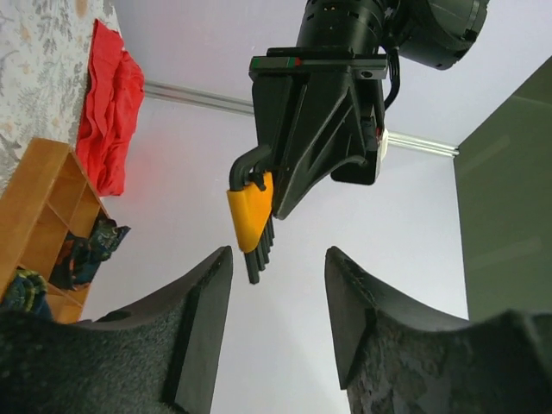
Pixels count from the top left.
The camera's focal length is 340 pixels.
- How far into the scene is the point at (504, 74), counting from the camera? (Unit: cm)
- ~74.8 centimetres
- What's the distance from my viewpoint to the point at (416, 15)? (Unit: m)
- ~0.227 metres
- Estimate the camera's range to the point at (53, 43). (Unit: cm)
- ~46.4 centimetres
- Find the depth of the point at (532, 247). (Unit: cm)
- ~179.2 centimetres
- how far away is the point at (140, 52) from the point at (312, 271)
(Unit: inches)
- ~25.8 inches
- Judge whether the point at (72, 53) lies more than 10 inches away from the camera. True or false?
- true
